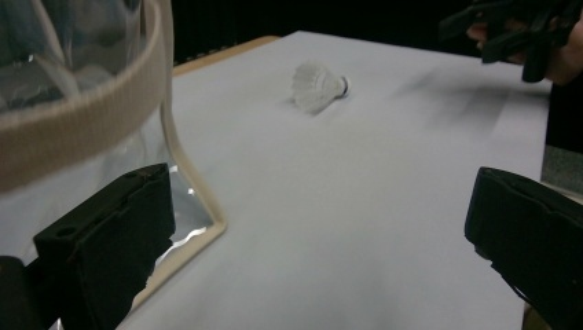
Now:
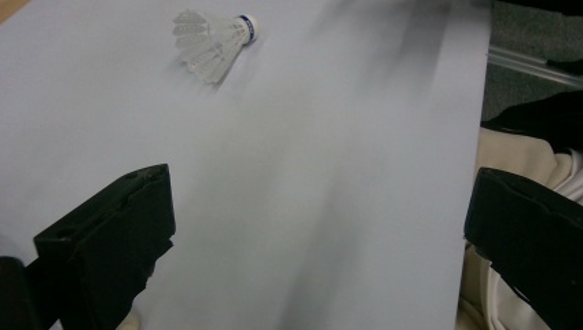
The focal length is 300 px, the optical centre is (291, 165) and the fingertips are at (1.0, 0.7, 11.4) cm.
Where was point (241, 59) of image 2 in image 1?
[334, 105]
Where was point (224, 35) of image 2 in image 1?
[328, 84]
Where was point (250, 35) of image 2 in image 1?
[344, 91]
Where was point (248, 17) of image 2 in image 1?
[346, 79]
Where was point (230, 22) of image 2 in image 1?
[333, 76]
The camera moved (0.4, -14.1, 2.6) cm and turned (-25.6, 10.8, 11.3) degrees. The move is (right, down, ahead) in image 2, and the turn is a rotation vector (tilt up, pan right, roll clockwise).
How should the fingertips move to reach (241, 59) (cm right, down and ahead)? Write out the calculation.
In image 1: (334, 105)
Lens distortion: small
With the camera's turn undone = (334, 105) rotated by (25.6, -10.8, -11.3) degrees = (249, -62)
Shift in y = -62 - 59 = -121 px
Pixels from centre = -62 - 165 = -227 px
Depth = (focal length · move down - pixels from centre · move ahead) / shift = (300 · (-14.1) - (-227) · 2.6) / (-121) = (-4230 - (-590.2)) / (-121) = -3639.8 / (-121) = 30.1 cm
Right of the camera = (x - centre x) · depth / focal length = (241 - 291) · 30.1 / 300 = -5.0 cm
Down from the camera = (y - centre y) · depth / focal length = (59 - 165) · 30.1 / 300 = -10.6 cm
From the fingertips = (right, down, depth) - fingertips = (-5.0, -10.6, 30.1) - (1.0, 0.7, 11.4) = (-6.0, -11.3, 18.7) cm
Is that point where the fingertips would close? no
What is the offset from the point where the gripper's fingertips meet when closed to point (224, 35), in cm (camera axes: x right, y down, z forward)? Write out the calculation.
In image 1: (328, 84)
Lens distortion: small
With the camera's turn undone = (328, 84) rotated by (25.6, -10.8, -11.3) degrees = (236, -94)
Shift in y = -94 - 35 = -129 px
Pixels from centre = -94 - 165 = -259 px
Depth = (focal length · move down - pixels from centre · move ahead) / shift = (300 · (-14.1) - (-259) · 2.6) / (-129) = (-4230 - (-673.4)) / (-129) = -3556.6 / (-129) = 27.6 cm
Right of the camera = (x - centre x) · depth / focal length = (224 - 291) · 27.6 / 300 = -6.2 cm
Down from the camera = (y - centre y) · depth / focal length = (35 - 165) · 27.6 / 300 = -12.0 cm
From the fingertips = (right, down, depth) - fingertips = (-6.2, -12.0, 27.6) - (1.0, 0.7, 11.4) = (-7.2, -12.7, 16.2) cm
Is that point where the fingertips would close? no
